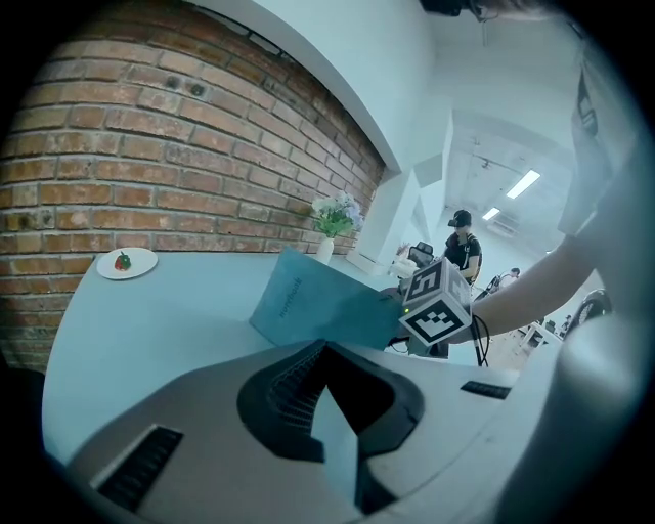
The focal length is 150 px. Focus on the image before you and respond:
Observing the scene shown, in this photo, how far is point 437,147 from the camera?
72.5cm

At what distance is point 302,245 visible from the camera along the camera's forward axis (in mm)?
718

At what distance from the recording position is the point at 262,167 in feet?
1.397

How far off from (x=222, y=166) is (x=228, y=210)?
13.1 cm

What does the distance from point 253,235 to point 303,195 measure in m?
0.256

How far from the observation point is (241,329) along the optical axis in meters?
0.231

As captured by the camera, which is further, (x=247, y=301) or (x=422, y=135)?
(x=422, y=135)

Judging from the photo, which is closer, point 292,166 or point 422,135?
point 292,166

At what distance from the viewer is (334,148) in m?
0.591

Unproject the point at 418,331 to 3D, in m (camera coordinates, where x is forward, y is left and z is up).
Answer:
(0.165, -0.109, -0.086)

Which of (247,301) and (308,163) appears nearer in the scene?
(247,301)

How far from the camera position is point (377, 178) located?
37.37 inches

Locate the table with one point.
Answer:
(154, 317)

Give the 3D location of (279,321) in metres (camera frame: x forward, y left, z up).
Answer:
(0.230, 0.078, -0.097)

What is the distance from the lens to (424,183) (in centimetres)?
107.8

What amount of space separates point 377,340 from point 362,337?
0.019 m

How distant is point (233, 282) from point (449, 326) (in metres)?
0.419

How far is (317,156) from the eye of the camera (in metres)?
0.553
